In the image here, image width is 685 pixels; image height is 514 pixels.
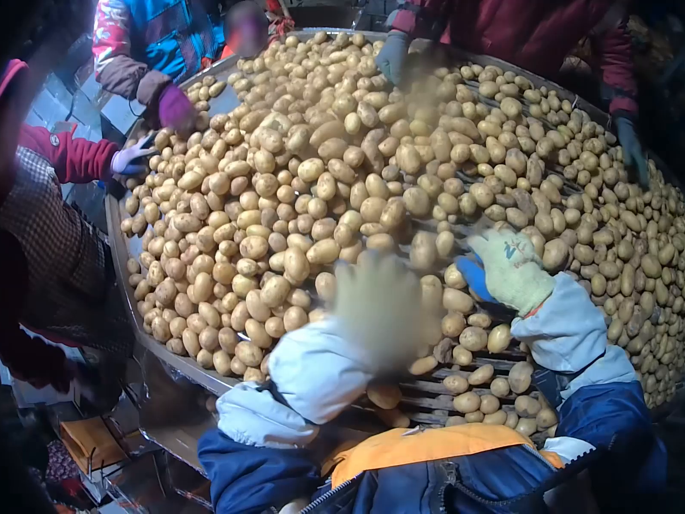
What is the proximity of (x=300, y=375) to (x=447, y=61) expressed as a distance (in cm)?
83.4

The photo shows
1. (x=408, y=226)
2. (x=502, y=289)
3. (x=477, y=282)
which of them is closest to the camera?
(x=502, y=289)

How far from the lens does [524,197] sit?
428 mm

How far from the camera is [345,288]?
40.0 cm

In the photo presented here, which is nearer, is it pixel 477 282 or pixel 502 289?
pixel 502 289

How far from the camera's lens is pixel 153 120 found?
627 millimetres

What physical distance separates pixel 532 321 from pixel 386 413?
27.8 centimetres

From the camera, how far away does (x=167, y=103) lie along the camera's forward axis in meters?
0.500

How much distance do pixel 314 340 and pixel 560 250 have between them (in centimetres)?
47.5

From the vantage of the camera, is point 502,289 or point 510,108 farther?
point 510,108

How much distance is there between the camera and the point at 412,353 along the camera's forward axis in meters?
0.409

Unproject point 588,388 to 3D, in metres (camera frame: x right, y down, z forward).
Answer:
(0.297, 0.167, 0.182)

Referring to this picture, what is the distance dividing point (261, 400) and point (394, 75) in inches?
26.69

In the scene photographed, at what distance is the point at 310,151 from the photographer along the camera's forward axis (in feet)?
1.611

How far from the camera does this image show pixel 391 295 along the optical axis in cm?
40.5

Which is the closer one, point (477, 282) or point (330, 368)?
point (330, 368)

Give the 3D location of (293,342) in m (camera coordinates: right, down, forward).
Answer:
(-0.062, 0.107, 0.313)

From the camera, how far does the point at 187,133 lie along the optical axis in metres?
0.573

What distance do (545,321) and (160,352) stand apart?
0.672 metres

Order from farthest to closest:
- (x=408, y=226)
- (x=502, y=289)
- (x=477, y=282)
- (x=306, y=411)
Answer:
(x=408, y=226)
(x=477, y=282)
(x=502, y=289)
(x=306, y=411)

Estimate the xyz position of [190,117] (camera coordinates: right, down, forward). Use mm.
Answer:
(-422, -371, 551)

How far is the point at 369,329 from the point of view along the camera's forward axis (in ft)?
1.322

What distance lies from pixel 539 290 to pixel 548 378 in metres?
0.132
